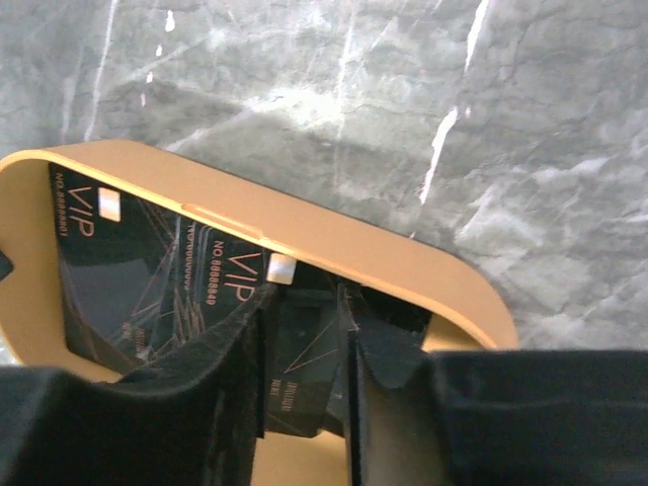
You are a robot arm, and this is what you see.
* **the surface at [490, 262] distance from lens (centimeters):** 14
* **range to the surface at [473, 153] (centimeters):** 13
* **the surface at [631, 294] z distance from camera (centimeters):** 13
